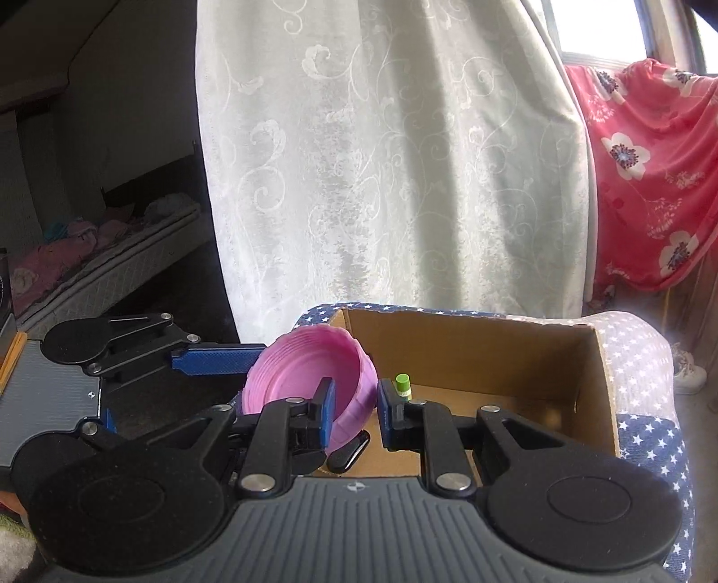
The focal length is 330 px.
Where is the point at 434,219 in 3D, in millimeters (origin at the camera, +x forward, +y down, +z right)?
(905, -239, 219)

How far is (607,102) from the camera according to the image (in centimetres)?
88.8

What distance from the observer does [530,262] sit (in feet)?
3.25

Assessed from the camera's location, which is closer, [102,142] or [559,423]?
[559,423]

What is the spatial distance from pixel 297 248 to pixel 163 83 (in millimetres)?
2377

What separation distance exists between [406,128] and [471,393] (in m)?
0.69

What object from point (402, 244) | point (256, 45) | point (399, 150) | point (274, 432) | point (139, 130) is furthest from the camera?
point (139, 130)

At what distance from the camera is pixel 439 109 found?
72.4 cm

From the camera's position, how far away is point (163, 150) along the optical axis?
205.1 cm

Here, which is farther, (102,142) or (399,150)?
(102,142)

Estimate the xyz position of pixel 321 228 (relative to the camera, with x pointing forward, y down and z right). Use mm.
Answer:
(608, -142, -65)

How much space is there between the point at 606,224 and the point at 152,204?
8.564 feet

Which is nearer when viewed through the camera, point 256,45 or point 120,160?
point 256,45

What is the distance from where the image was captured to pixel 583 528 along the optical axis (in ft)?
0.12

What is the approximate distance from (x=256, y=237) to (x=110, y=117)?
9.918 feet

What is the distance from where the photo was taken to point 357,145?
0.57m

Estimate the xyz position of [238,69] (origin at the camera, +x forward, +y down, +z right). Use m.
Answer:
(0.380, -0.345, -0.173)

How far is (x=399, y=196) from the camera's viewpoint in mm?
859

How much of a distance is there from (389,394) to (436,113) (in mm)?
829

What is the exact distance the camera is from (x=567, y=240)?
903mm

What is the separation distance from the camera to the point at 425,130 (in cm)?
76.9

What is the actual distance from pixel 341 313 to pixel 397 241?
52.4cm

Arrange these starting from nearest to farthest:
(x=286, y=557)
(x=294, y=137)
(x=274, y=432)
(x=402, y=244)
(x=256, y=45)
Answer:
(x=286, y=557), (x=274, y=432), (x=256, y=45), (x=294, y=137), (x=402, y=244)
